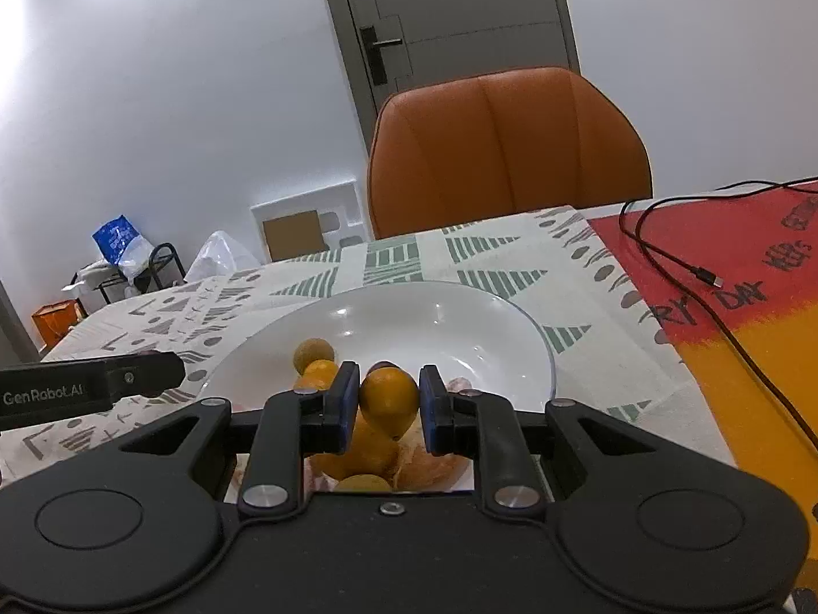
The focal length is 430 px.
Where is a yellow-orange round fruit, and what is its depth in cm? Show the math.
Pixel: (389, 398)
Opposite edges: (372, 424), (407, 373)
Size in the image = sqrt((407 - 372)^2 + (424 - 373)^2) = 62 px
Physical size ≈ 1.8 cm
Distance = focal length * physical size / size in the image = 430 * 1.8 / 62 = 12.5 cm
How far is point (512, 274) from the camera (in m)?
0.352
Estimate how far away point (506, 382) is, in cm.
21.7
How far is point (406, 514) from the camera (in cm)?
5.4
